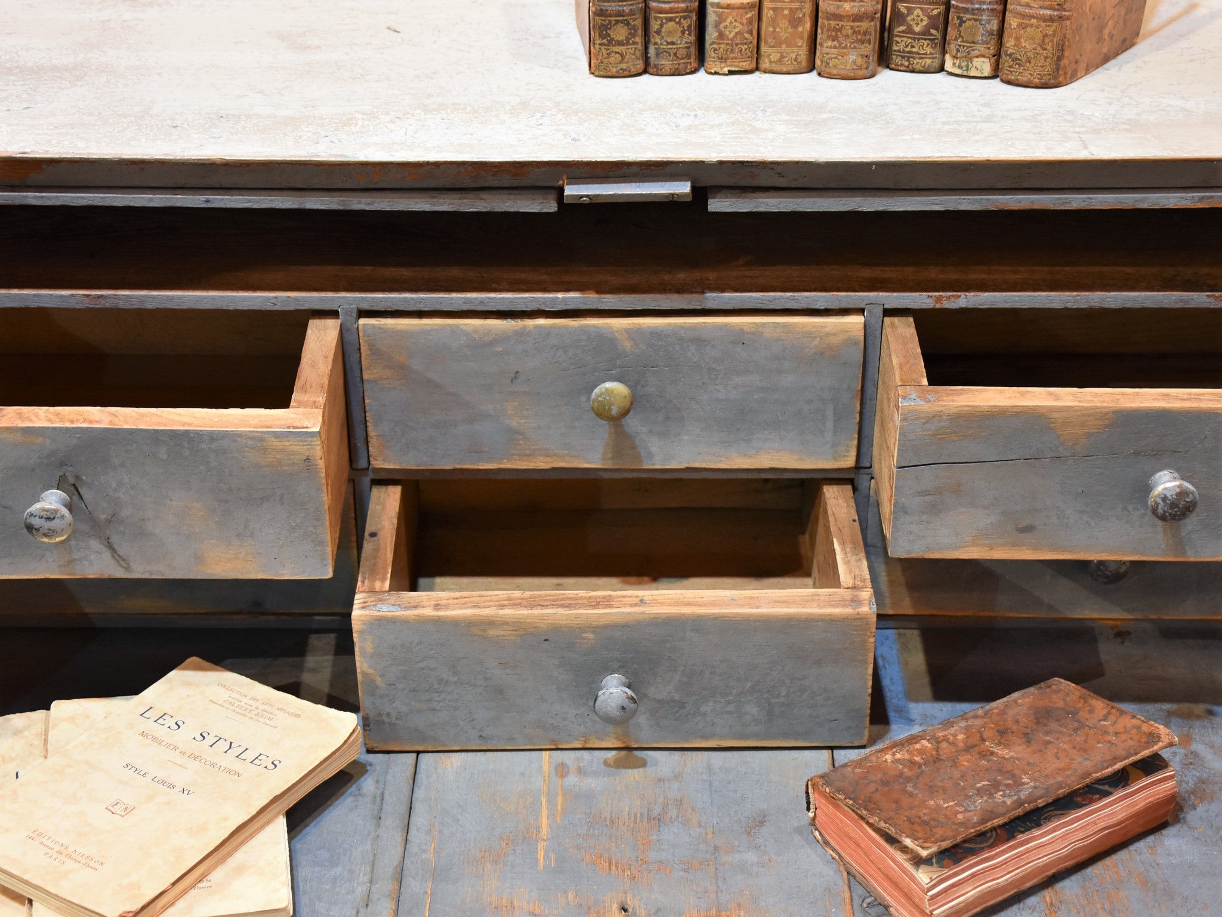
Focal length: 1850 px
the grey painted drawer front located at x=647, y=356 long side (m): 0.253
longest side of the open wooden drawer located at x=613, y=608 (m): 0.268
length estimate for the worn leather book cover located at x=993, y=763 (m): 0.177
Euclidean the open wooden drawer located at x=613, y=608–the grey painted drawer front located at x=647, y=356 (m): 0.129
